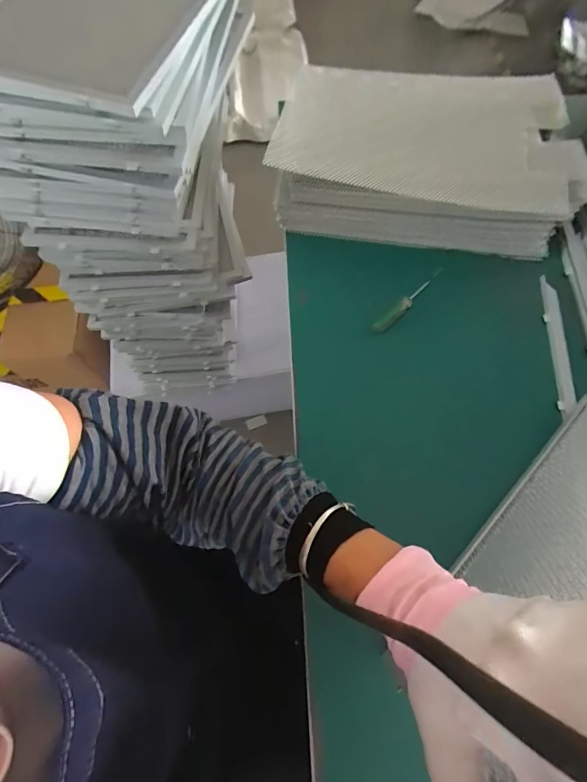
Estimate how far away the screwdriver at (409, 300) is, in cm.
46.6
